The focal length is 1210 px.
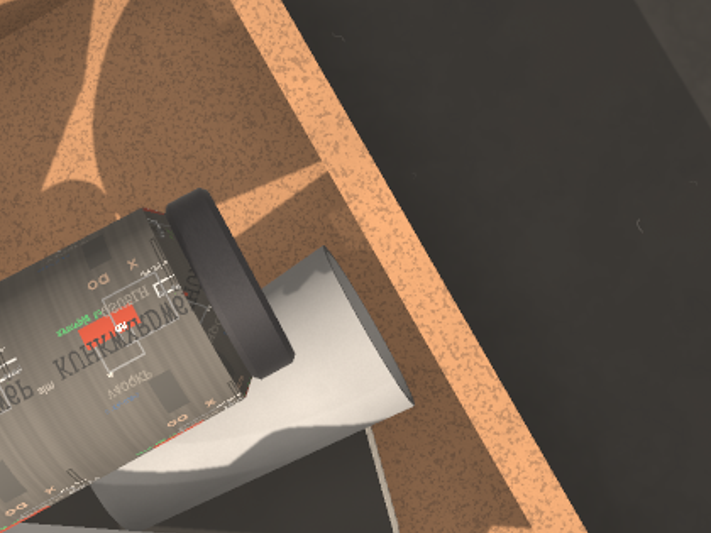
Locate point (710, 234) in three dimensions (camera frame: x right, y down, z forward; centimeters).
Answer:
(14.1, -1.3, 47.7)

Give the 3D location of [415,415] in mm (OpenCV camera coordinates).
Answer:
(24, 59, 481)

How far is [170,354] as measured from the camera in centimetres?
34.8

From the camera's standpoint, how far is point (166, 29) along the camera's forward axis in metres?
0.489

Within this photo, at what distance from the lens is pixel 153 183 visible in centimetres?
48.9

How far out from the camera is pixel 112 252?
0.355 meters

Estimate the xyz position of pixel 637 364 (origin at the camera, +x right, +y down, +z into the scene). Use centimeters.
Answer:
(11.2, 3.9, 47.8)

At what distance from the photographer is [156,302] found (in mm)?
347

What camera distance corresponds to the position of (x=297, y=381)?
416 millimetres

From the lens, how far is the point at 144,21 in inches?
19.29

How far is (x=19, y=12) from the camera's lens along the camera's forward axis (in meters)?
0.477

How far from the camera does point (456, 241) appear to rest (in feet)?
1.586
